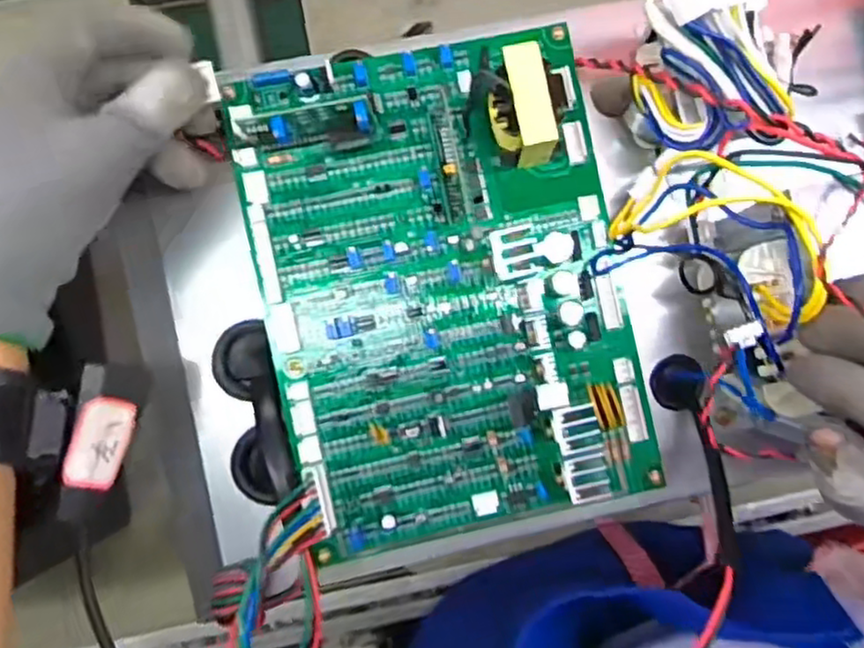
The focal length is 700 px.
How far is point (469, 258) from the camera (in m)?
0.304
